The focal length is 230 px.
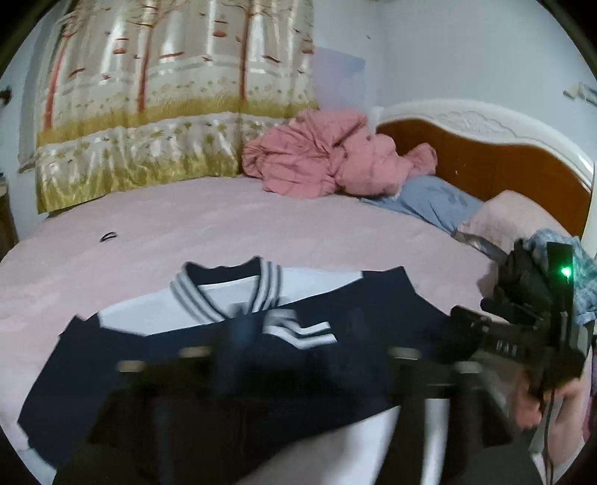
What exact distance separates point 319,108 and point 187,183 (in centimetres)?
84.6

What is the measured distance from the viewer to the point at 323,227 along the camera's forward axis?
1.979ft

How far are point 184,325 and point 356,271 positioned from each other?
317 millimetres

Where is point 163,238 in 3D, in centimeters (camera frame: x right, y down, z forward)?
(-33.0, -2.4, 49.9)

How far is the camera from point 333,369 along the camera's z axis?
22.5 centimetres

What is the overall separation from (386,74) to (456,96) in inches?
21.67

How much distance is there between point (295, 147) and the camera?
92.5cm

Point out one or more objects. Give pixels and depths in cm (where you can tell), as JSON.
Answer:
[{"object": "navy-and-white jacket", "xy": [238, 335]}, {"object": "pink bed", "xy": [261, 231], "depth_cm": 56.1}]

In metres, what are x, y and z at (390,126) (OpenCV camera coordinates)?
(0.562, -0.737, 1.158)

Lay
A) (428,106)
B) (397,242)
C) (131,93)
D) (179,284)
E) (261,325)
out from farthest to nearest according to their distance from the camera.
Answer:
1. (428,106)
2. (131,93)
3. (397,242)
4. (179,284)
5. (261,325)

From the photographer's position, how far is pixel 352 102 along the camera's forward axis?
1.213 meters

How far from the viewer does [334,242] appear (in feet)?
1.746

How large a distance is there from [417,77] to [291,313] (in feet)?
4.726

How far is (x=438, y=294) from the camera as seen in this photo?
0.367m

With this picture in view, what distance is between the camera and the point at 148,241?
47.8 cm

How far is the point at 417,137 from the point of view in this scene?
3.319 feet

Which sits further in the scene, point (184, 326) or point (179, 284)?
point (179, 284)

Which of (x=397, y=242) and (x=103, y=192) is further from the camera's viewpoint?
(x=103, y=192)
